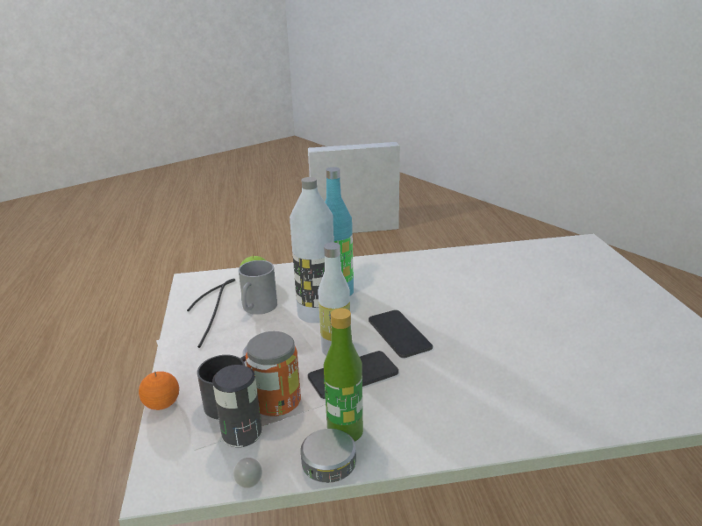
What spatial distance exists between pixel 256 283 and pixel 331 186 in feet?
0.867

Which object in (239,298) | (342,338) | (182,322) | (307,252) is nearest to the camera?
(342,338)

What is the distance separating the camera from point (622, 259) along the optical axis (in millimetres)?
1484

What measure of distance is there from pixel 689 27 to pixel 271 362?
243.6 centimetres

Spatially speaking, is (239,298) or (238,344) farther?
(239,298)

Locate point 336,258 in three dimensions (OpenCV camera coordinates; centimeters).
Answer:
(-2.6, -0.9, 106.7)

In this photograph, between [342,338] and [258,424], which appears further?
[258,424]

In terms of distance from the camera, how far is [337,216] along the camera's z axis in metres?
1.259

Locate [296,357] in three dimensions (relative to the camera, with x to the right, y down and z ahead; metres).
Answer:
(-0.092, 0.159, 0.982)

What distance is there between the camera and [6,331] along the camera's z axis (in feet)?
8.053

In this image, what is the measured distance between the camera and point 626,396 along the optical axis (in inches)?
40.52

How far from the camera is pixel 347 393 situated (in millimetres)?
897

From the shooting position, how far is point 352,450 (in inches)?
34.90

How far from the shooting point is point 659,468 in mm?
1723

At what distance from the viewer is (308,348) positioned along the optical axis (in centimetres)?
117.9

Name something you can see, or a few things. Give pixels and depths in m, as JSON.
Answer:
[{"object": "bottle", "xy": [343, 379], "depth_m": 0.884}, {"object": "jar", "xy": [275, 372], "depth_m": 0.956}, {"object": "ball", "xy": [247, 472], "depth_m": 0.850}]

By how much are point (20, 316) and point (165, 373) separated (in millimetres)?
1902

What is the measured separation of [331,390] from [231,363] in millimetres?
230
